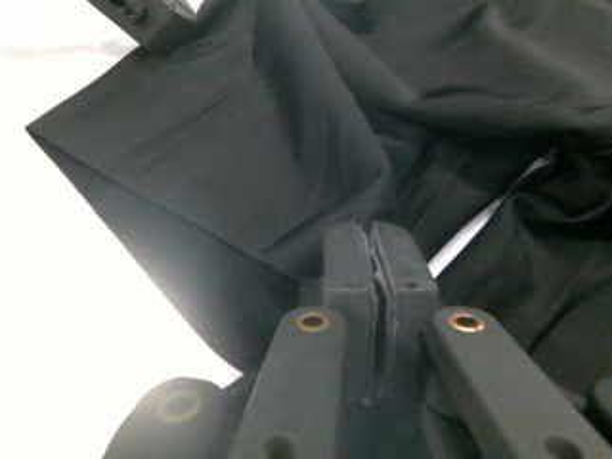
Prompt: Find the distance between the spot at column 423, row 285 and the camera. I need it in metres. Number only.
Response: 0.074

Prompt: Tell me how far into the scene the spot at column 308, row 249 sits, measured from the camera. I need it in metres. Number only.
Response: 0.123

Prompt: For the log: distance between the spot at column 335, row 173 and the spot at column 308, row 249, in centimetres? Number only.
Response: 3.5

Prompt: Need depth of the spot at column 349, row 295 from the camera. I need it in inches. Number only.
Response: 2.9

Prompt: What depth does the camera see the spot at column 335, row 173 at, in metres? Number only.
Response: 0.145

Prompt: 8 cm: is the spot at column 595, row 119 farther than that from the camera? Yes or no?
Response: Yes

